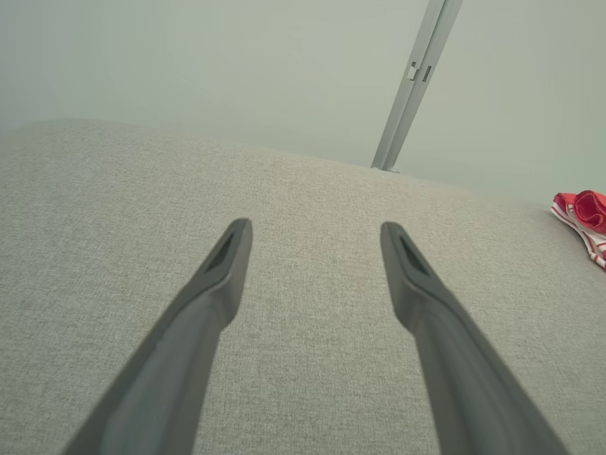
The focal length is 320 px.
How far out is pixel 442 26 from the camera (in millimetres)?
643

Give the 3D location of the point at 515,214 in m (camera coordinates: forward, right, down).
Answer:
(0.473, 0.318, -0.020)

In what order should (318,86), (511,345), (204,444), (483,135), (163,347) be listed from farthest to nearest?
(483,135)
(318,86)
(511,345)
(204,444)
(163,347)

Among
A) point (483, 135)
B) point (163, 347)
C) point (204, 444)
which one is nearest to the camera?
point (163, 347)

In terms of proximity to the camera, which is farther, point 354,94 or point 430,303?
point 354,94

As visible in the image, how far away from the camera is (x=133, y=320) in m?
0.213

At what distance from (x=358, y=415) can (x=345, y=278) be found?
107 millimetres

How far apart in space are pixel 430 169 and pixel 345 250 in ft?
2.100

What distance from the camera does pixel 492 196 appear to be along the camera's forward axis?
1.698ft

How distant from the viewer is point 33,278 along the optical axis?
0.219m

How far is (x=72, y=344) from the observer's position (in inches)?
7.61

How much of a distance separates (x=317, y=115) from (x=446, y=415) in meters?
0.738

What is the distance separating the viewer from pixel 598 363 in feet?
0.871

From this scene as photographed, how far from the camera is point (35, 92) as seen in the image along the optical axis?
2.251 ft

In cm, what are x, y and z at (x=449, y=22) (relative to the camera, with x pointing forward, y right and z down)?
(63.9, 30.6, -42.6)

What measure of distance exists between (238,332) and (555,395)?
0.782 feet

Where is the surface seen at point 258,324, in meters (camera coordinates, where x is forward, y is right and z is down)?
(0.228, -0.031, 0.068)

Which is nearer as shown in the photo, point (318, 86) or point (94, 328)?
point (94, 328)

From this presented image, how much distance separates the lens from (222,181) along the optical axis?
14.12 inches

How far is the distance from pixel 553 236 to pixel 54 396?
0.553 metres

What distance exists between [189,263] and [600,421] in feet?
1.083

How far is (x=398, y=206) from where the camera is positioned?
15.58 inches

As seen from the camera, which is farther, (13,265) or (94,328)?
(13,265)
